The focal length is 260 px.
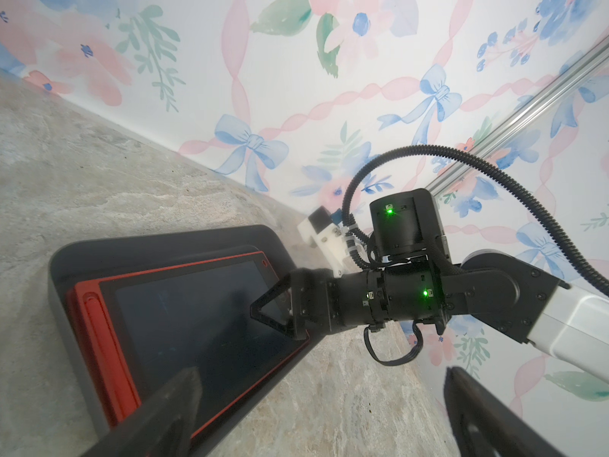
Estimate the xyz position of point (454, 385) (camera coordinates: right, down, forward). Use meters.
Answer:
(0.051, 0.050, 0.082)

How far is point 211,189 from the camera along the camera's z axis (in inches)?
17.55

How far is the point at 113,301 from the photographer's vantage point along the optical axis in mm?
238

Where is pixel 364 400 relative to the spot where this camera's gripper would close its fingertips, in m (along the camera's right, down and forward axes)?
(0.088, 0.201, 0.297)

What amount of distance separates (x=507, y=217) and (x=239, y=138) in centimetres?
64.9

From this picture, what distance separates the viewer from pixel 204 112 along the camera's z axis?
0.433 metres

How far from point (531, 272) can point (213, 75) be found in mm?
457

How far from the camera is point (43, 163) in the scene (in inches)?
11.18

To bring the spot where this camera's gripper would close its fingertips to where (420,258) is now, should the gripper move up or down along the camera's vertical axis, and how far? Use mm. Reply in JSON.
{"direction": "up", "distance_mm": 24}

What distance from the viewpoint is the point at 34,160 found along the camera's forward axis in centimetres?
28.0

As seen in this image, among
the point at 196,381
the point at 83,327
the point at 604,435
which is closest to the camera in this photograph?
the point at 196,381

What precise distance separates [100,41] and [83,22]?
2.0 cm

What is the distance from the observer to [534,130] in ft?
1.977

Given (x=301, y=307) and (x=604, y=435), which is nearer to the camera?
(x=301, y=307)

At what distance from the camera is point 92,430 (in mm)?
190

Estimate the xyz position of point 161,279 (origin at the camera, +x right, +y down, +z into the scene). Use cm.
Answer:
(-14.8, 5.1, 27.9)

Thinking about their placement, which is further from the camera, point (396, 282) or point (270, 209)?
point (270, 209)

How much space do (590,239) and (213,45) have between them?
775 mm

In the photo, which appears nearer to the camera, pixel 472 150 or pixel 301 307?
pixel 301 307

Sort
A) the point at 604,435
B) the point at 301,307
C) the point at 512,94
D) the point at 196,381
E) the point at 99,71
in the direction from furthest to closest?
the point at 512,94 > the point at 604,435 > the point at 99,71 > the point at 301,307 > the point at 196,381

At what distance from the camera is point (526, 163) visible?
0.599m

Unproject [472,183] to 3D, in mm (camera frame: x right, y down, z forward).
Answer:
(468, -117, 678)

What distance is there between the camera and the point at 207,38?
36.6 centimetres

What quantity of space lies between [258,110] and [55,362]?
15.56 inches

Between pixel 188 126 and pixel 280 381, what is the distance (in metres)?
0.391

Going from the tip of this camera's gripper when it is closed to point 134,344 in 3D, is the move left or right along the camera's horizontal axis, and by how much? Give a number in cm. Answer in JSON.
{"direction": "left", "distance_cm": 15.2}

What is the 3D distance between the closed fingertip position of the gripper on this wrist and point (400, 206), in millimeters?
201
